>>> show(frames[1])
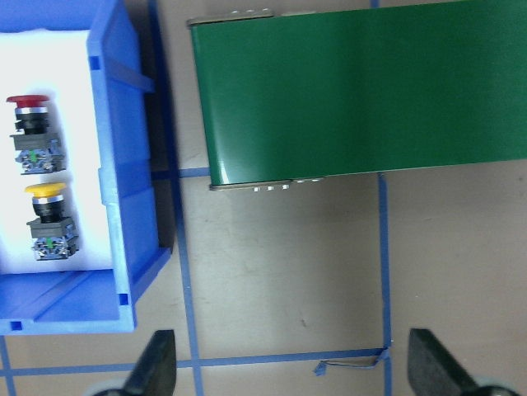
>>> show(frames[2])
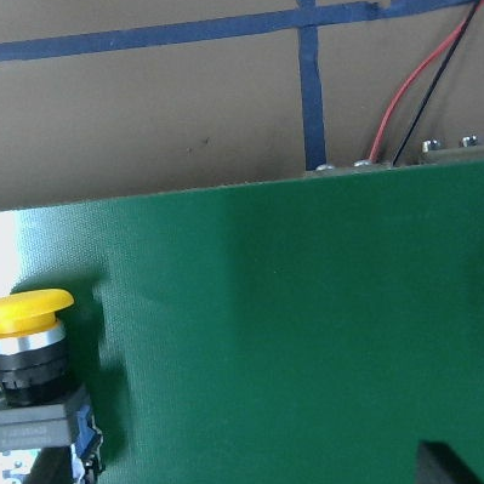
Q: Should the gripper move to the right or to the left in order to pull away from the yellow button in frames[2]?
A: Right.
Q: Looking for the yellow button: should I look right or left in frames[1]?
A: Left.
